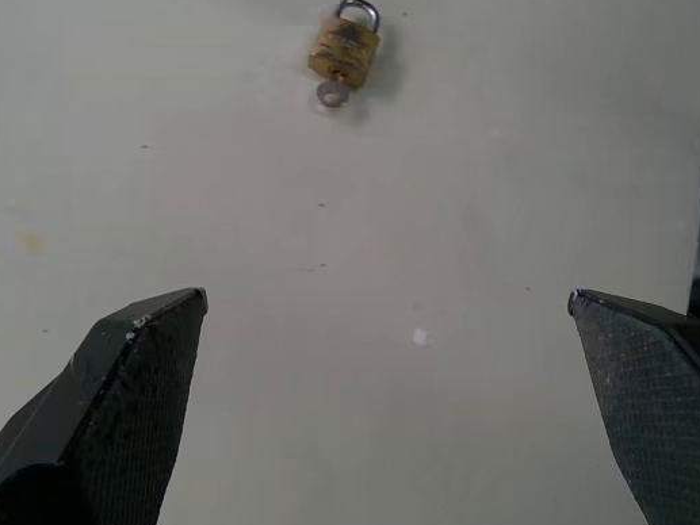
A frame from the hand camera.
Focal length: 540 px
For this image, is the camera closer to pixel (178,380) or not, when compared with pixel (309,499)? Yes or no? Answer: Yes
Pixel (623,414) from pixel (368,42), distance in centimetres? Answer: 16.9 centimeters
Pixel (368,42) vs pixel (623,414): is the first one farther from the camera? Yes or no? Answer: Yes
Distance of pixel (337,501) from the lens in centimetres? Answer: 13.9 centimeters
